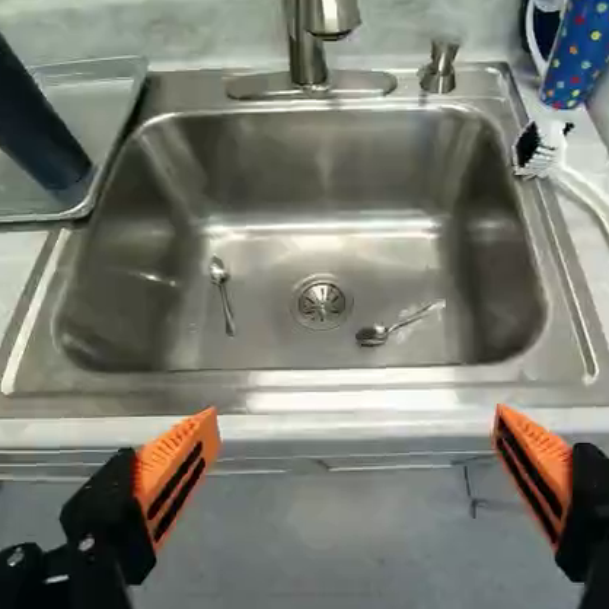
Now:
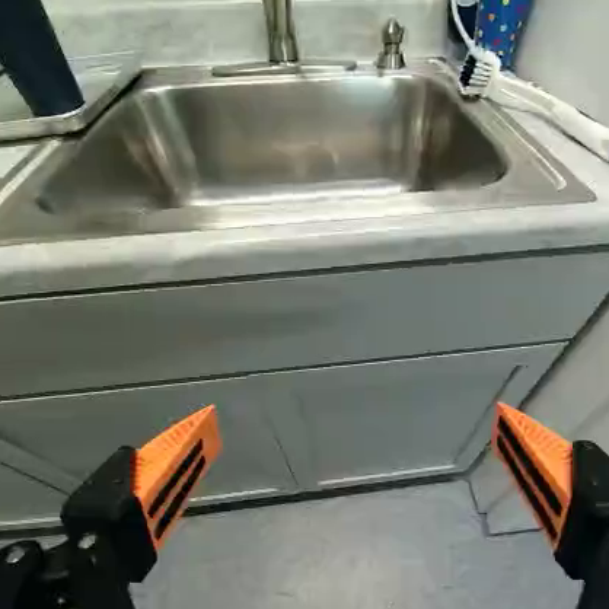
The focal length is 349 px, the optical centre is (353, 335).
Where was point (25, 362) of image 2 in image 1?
hidden
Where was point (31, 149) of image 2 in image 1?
[42, 241]
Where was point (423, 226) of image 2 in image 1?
[430, 426]
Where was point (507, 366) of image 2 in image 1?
hidden
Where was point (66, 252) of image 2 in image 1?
[96, 432]
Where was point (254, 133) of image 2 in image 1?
[274, 162]
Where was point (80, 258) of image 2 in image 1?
[109, 441]
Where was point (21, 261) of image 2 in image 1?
[57, 439]
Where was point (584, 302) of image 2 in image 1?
hidden
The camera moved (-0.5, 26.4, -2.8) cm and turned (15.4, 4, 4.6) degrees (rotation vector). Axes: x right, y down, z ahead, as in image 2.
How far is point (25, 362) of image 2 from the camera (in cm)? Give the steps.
In image 1: hidden, so can't triangulate
Depth by eye ≈ 38.2 cm
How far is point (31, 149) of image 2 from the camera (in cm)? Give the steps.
In image 1: (42, 241)
Lens distortion: too large to triangulate
Depth by eye ≈ 42.5 cm
